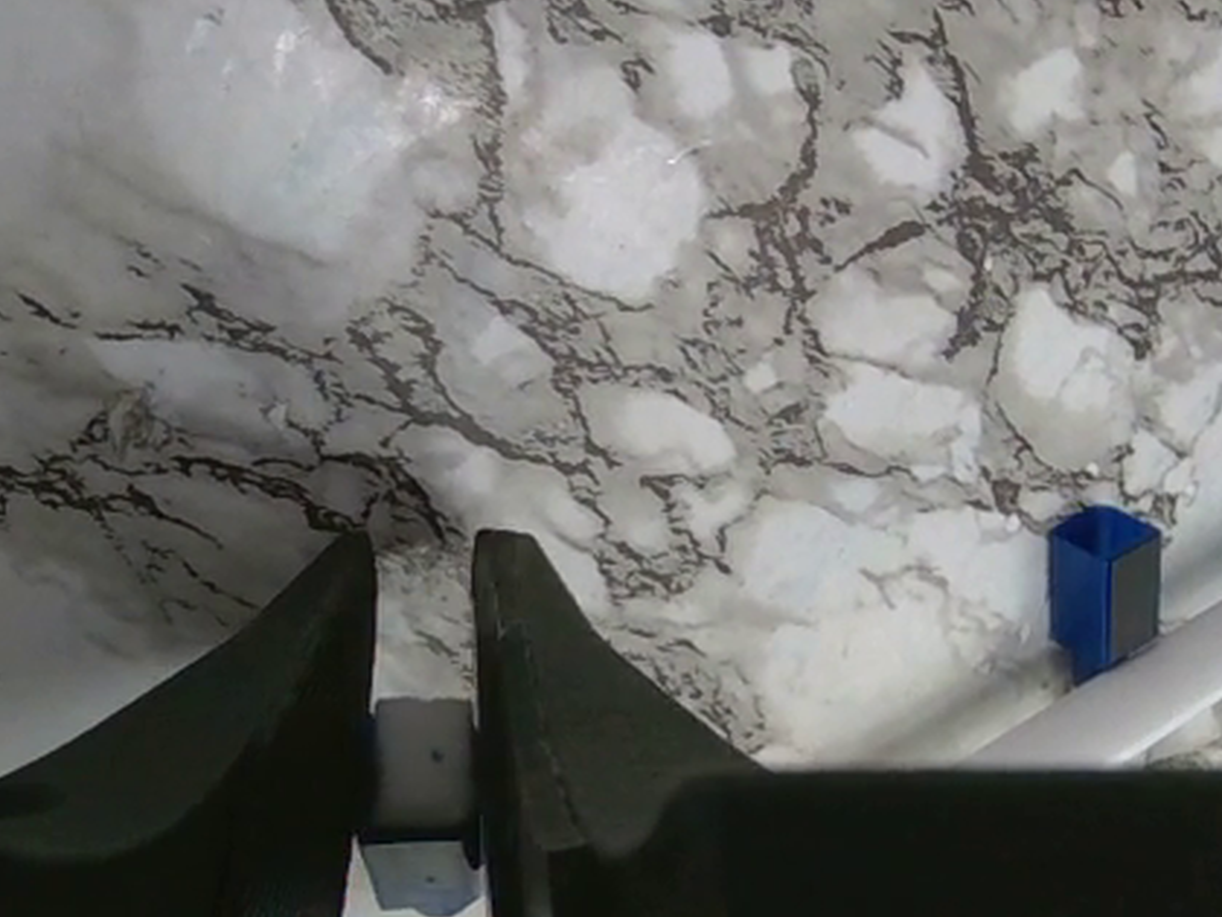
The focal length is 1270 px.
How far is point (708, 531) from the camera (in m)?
0.17
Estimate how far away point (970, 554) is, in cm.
20.1
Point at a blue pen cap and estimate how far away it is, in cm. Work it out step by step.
Position in the image: (1101, 545)
Edges: (1104, 507), (1104, 671)
Span in the image = 671 - 507 = 164 px
Physical span ~ 2.7 cm
Distance from the camera = focal length * physical span / span in the image = 1270 * 2.7 / 164 = 20.9 cm
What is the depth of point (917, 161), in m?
0.17
